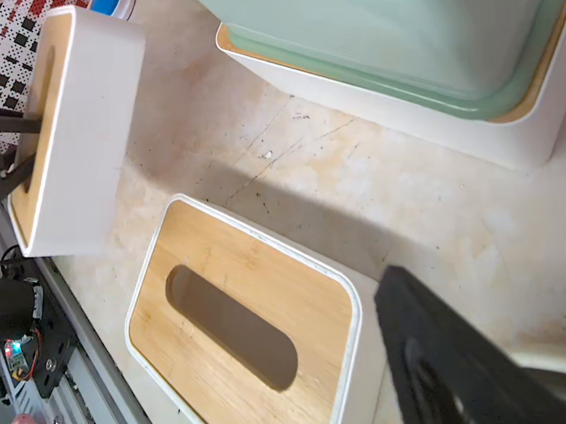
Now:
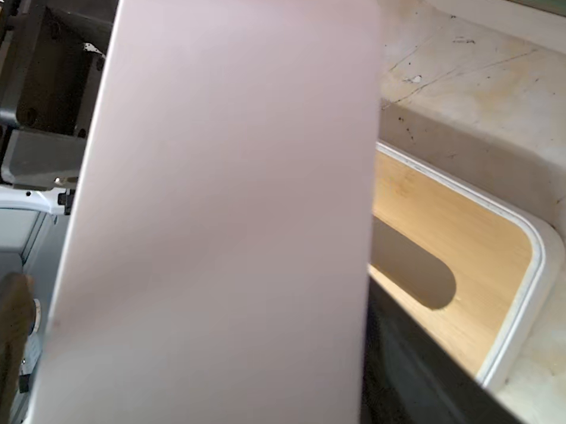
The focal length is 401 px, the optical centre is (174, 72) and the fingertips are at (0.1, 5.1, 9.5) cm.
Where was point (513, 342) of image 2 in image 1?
[348, 413]
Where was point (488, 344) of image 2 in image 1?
[328, 420]
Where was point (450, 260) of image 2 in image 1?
[292, 332]
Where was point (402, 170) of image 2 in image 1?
[248, 242]
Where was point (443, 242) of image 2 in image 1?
[286, 314]
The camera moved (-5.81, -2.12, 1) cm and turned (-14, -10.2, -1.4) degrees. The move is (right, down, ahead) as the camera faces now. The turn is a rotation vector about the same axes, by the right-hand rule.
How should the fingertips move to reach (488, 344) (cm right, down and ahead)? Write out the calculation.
Same point in image 1: (328, 420)
Lens distortion: small
With the camera's turn undone = (328, 420) rotated by (14, 10.2, 1.4) degrees = (376, 299)
Shift in x = 376 - 488 = -112 px
Pixels from centre = 376 - 174 = 202 px
Depth = (focal length * move right - pixels from centre * move ahead) / shift = (401 * (-5.81) - 202 * 1) / (-112) = (-2329.81 - 202) / (-112) = -2531.81 / (-112) = 22.6 cm
Right of the camera ≈ 17.8 cm
Down from the camera ≈ 14.4 cm
From the fingertips = (right, down, depth) - fingertips = (17.8, 14.4, 22.6) - (0.1, 5.1, 9.5) = (17.7, 9.3, 13.1) cm
Between the fingers? no
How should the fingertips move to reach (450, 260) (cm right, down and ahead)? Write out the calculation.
Same point in image 1: (292, 332)
Lens distortion: small
With the camera's turn undone = (292, 332) rotated by (14, 10.2, 1.4) degrees = (350, 225)
Shift in x = 350 - 450 = -100 px
Pixels from centre = 350 - 174 = 176 px
Depth = (focal length * move right - pixels from centre * move ahead) / shift = (401 * (-5.81) - 176 * 1) / (-100) = (-2329.81 - 176) / (-100) = -2505.81 / (-100) = 25.1 cm
Right of the camera ≈ 17.3 cm
Down from the camera ≈ 11.0 cm
From the fingertips = (right, down, depth) - fingertips = (17.3, 11.0, 25.1) - (0.1, 5.1, 9.5) = (17.2, 5.9, 15.6) cm
Between the fingers? no
